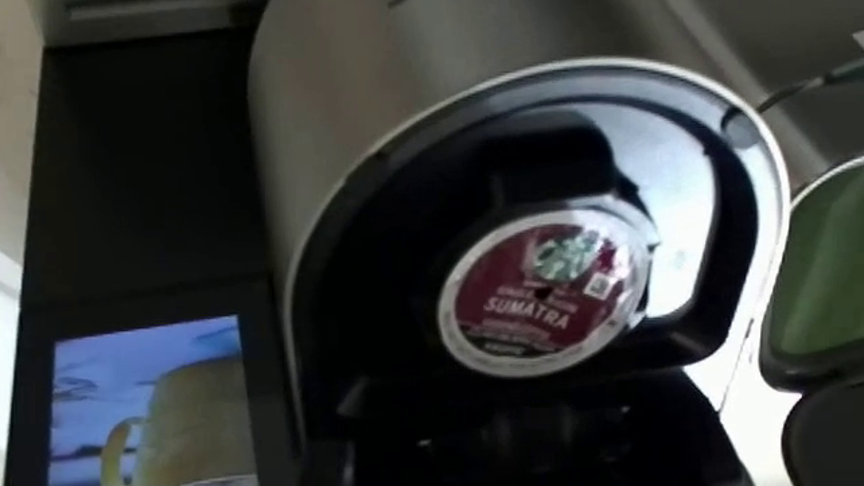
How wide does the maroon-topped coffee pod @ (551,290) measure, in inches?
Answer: About 2.0 inches across.
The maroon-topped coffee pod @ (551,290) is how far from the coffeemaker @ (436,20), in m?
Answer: Around 0.064 metres.
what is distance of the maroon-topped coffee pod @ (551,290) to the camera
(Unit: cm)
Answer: It's 22.6 centimetres away.
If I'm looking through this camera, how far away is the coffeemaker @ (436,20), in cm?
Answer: Estimated at 20.3 centimetres.
